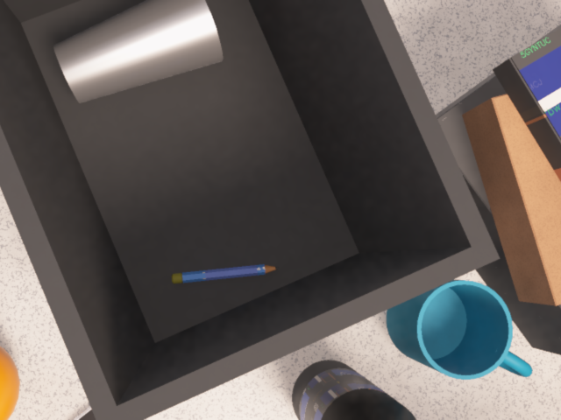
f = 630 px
Checking: how far is point (52, 325) from my camera right now?
around 48.5 cm
How far do you reckon the cup at (139, 47) is from the pencil at (222, 273)?
around 18.2 cm
Roughly how far is the mug at (457, 331) from point (485, 317) in the actual scene?
around 3.9 cm
